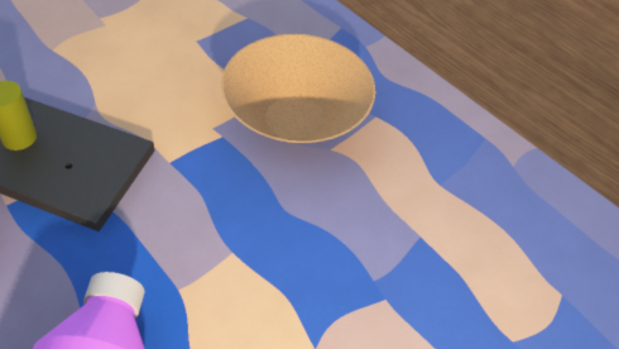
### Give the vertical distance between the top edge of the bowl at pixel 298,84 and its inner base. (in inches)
~1.4 in

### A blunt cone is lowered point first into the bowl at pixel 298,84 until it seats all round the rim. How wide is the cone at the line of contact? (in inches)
~4.1 in

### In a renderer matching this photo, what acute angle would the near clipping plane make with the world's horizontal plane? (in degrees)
~38°

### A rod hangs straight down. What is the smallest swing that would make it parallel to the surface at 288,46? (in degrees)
~41°

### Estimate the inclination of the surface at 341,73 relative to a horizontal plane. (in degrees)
~49°

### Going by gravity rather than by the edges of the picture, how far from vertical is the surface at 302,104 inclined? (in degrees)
~89°

